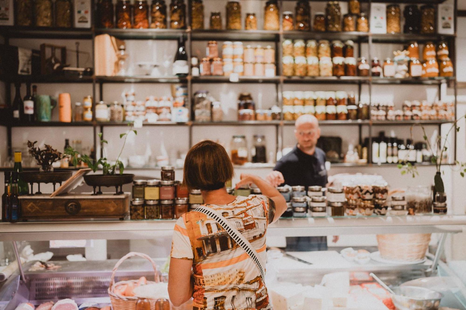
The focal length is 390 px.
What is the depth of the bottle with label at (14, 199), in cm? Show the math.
Edges: (14, 171), (14, 222)
Actual size ~ 23.3 cm
Apparent size = 222 - 171 = 51 px
Depth = focal length * actual size / apparent size = 390 * 23.3 / 51 = 178.2 cm
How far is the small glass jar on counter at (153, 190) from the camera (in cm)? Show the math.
Edges: (152, 179), (152, 200)
Actual size ~ 10.0 cm
Apparent size = 200 - 179 = 21 px
Depth = focal length * actual size / apparent size = 390 * 10.0 / 21 = 185.7 cm
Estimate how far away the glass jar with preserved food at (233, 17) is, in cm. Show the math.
Edges: (233, 0), (233, 29)
Actual size ~ 30.7 cm
Apparent size = 29 - 0 = 29 px
Depth = focal length * actual size / apparent size = 390 * 30.7 / 29 = 412.9 cm
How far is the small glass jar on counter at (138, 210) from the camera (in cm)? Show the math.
Edges: (137, 198), (137, 220)
Actual size ~ 10.2 cm
Apparent size = 220 - 198 = 22 px
Depth = focal length * actual size / apparent size = 390 * 10.2 / 22 = 180.8 cm
